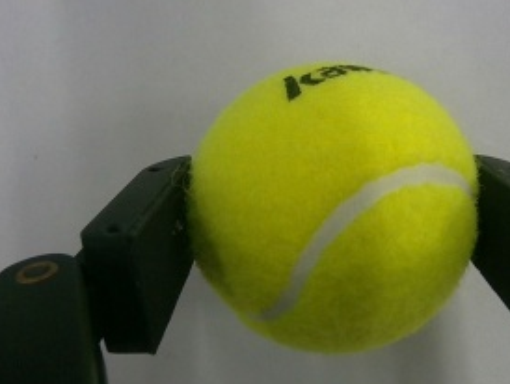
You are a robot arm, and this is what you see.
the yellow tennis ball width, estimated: 52 mm
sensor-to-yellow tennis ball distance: 61 mm
